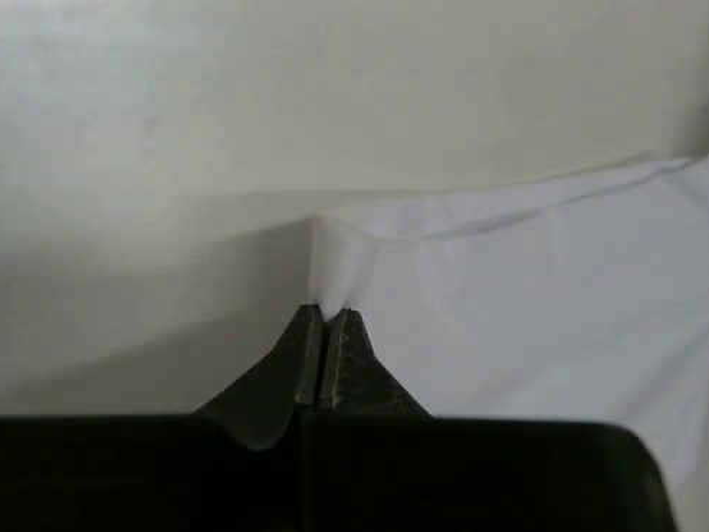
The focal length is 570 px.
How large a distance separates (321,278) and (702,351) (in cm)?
33.3

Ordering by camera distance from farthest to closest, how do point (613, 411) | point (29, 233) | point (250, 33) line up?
point (613, 411) → point (250, 33) → point (29, 233)

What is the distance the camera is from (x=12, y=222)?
15.2 centimetres

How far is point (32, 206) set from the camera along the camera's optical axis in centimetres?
15.4

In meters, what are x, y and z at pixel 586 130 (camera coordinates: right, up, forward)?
(0.119, 0.070, 0.289)

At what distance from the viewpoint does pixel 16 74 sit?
0.15 meters

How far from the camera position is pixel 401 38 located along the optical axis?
0.21 metres

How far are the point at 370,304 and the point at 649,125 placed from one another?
0.703 ft

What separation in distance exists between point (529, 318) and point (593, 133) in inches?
4.05

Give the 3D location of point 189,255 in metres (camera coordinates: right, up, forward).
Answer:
(-0.053, 0.004, 0.181)

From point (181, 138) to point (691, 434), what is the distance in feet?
1.38

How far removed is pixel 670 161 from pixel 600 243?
0.08 m

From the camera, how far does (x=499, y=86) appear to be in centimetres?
24.9

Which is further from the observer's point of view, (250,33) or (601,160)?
(601,160)

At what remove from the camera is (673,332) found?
1.227 feet

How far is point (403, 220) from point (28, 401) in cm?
14.3

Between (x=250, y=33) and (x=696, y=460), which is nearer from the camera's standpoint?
(x=250, y=33)

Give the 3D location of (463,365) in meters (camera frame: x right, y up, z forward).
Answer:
(0.050, -0.046, 0.260)

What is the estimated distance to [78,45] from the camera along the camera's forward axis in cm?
15.4

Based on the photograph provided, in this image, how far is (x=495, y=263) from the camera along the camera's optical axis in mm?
259

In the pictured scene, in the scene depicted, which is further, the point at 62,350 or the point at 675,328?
the point at 675,328

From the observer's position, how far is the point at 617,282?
0.32 metres

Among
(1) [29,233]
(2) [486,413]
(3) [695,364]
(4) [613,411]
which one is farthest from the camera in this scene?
(3) [695,364]
